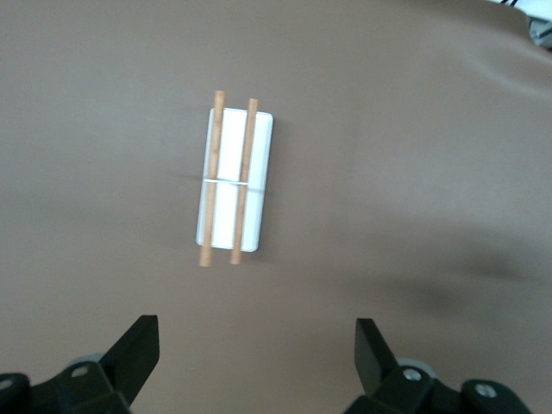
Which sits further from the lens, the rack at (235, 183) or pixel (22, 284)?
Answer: Pixel (22, 284).
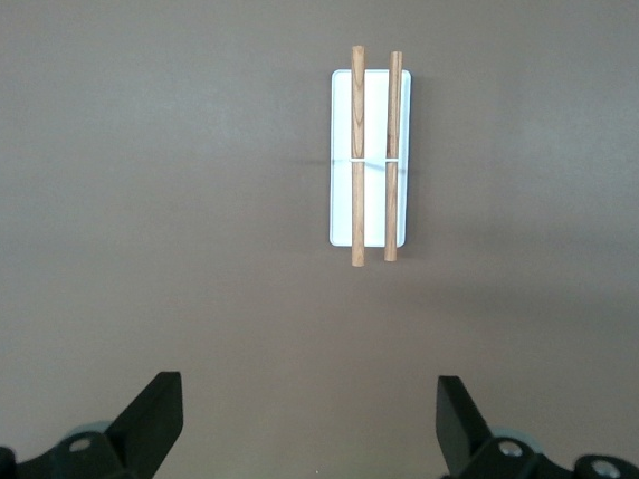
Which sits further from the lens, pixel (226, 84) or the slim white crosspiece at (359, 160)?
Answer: Pixel (226, 84).
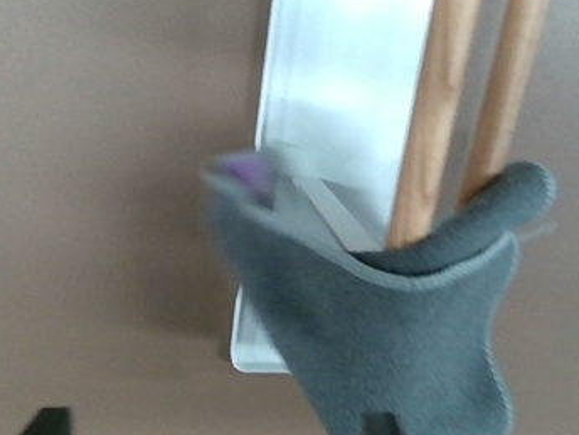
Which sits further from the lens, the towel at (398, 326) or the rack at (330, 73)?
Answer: The rack.
